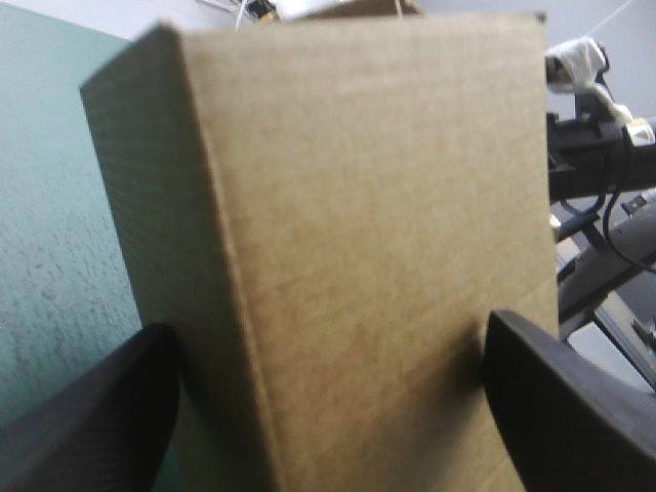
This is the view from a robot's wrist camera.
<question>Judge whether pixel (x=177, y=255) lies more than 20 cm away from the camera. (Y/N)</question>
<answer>N</answer>
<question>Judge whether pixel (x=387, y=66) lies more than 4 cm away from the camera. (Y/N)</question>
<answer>Y</answer>
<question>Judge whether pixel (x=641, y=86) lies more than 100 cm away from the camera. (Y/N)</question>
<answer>Y</answer>
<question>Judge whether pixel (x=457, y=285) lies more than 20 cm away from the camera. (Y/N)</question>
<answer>N</answer>
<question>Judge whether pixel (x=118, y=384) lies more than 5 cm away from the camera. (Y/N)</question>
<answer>Y</answer>
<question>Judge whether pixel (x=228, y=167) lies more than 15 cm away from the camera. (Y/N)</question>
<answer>N</answer>
